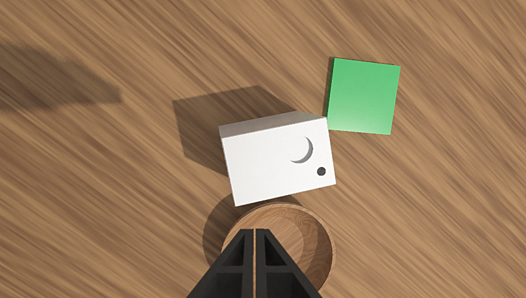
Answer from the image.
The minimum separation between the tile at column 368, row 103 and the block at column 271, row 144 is 2 cm.
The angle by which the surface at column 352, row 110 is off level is 0 degrees.
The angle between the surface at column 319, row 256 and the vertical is 37 degrees.
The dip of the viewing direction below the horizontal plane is 78 degrees.
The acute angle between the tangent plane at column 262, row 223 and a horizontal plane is 1 degree.
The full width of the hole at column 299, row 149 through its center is 2 cm.
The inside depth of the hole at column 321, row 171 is 1 cm.
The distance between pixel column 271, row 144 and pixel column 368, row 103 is 12 cm.
